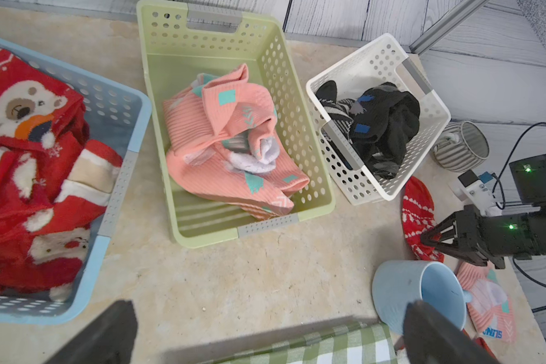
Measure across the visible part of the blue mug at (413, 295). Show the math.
Actual span: about 13.2 cm
Opposite edges: (372, 299), (465, 291)
Span in the image = sqrt((465 - 372)^2 + (299 - 291)^2) = 93 px
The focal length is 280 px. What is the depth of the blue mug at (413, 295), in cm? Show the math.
Distance = focal length * actual span / span in the image = 280 * 13.2 / 93 = 39.7 cm
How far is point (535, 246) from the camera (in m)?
0.361
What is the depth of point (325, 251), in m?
0.424
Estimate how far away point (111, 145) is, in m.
0.345
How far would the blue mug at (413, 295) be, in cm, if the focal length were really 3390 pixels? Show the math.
Distance = focal length * actual span / span in the image = 3390 * 13.2 / 93 = 481.2 cm
